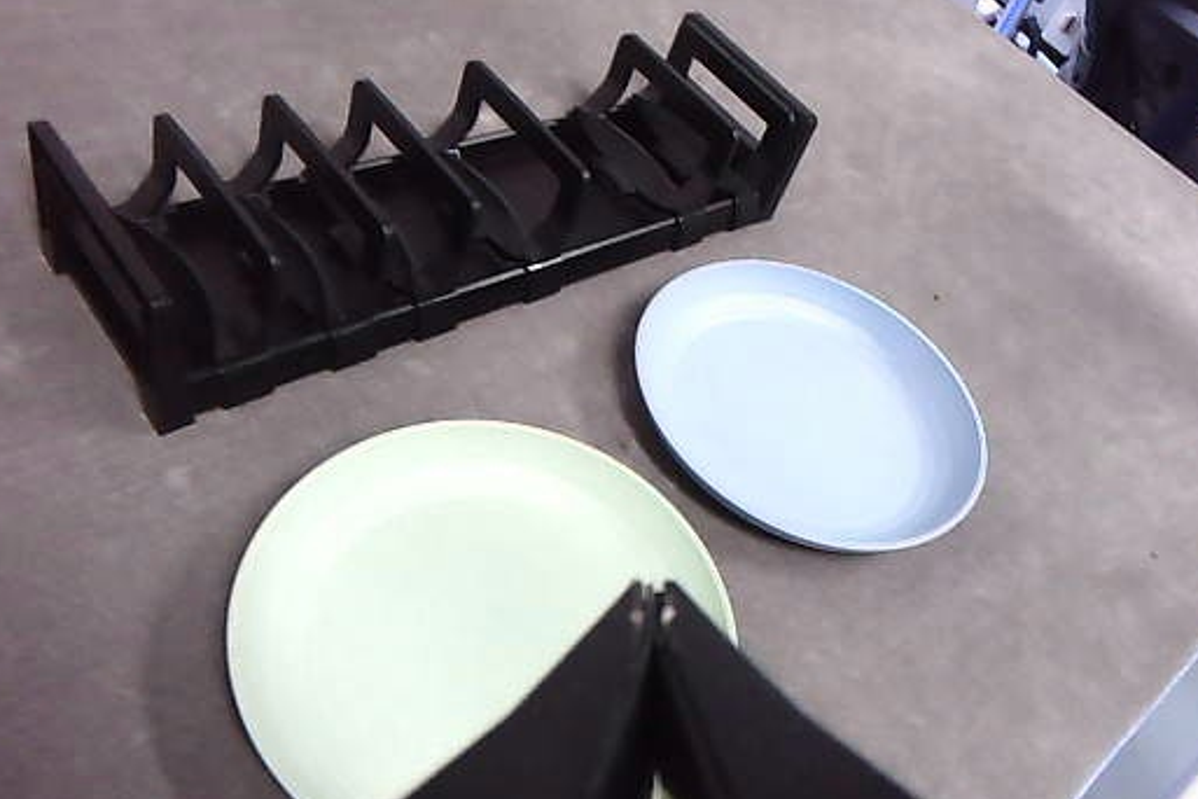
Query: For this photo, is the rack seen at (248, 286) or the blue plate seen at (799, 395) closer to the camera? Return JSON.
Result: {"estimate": "rack"}
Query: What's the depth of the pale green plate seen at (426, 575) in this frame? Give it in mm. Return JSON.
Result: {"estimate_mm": 447}
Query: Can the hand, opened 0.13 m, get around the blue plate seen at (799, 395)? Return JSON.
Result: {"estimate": false}
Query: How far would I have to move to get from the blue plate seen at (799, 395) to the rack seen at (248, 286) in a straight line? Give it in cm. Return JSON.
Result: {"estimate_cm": 28.9}
